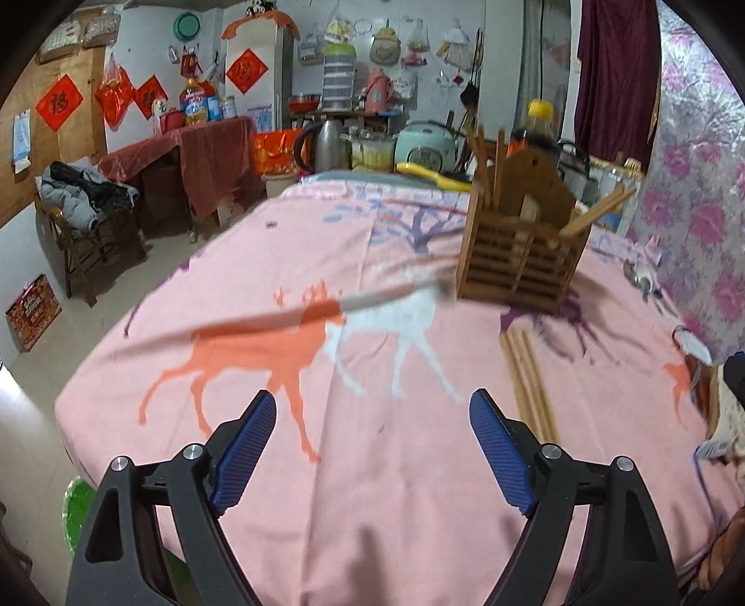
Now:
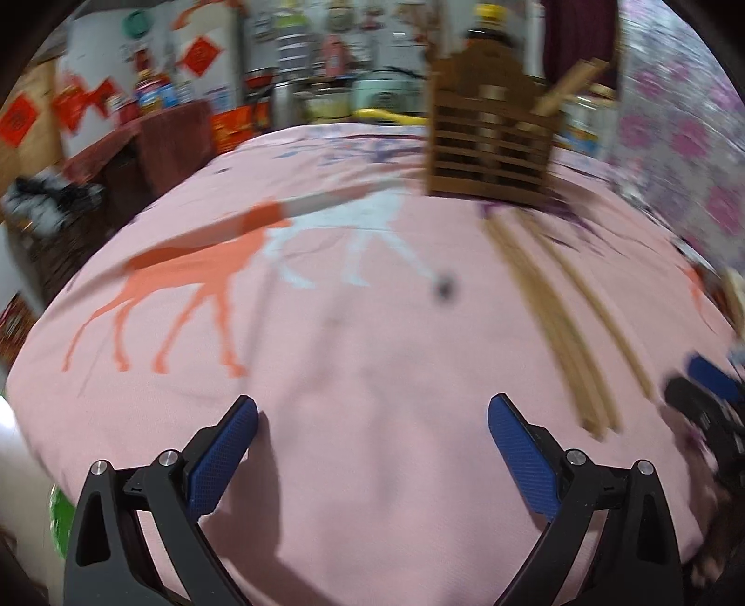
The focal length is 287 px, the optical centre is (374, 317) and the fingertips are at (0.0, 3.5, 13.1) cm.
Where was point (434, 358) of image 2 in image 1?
[448, 461]
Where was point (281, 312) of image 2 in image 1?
[343, 413]
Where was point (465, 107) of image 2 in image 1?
[501, 226]
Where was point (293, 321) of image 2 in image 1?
[352, 423]
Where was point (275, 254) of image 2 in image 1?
[334, 355]
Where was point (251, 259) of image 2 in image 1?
[315, 357]
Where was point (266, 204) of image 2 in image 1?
[324, 300]
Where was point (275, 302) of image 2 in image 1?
[337, 403]
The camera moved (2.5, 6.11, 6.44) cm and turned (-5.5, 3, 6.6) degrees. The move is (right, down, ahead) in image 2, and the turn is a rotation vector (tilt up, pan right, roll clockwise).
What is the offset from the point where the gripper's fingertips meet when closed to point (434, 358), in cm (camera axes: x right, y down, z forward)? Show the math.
Same point in image 1: (448, 461)
Lens distortion: too large to triangulate
Depth by eye: about 13.7 cm
Right of the camera = (x - centre x) * depth / focal length = (434 - 374) * 13.7 / 287 = 2.9 cm
Down from the camera = (y - centre y) * depth / focal length = (358 - 317) * 13.7 / 287 = 2.0 cm
From the fingertips = (right, down, depth) - fingertips = (2.9, 2.0, 13.7) - (0.0, 3.5, 13.1) = (2.9, -1.5, 0.6) cm
Would closing now pinch that exact spot? maybe
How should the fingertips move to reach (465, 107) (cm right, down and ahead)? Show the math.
Same point in image 1: (501, 226)
Lens distortion: too large to triangulate
Depth by eye: about 21.2 cm
Right of the camera: about 8.8 cm
Down from the camera: about -20.3 cm
From the fingertips = (right, down, depth) - fingertips = (8.8, -20.3, 21.2) - (0.0, 3.5, 13.1) = (8.8, -23.8, 8.1) cm
Would closing now pinch that exact spot? no
